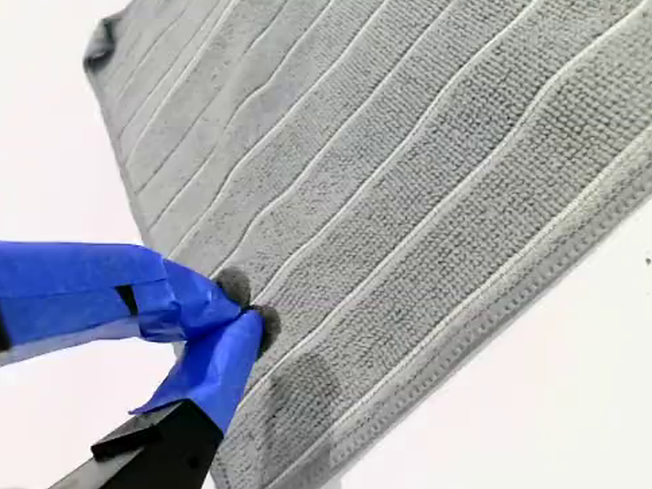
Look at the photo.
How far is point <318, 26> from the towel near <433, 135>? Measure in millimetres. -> about 69 mm
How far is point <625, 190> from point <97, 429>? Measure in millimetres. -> about 176 mm
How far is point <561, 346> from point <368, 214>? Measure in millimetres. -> about 60 mm
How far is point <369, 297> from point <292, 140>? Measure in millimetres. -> about 63 mm
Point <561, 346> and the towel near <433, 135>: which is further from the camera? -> the towel near <433, 135>
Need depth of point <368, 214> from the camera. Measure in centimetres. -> about 16.1 cm
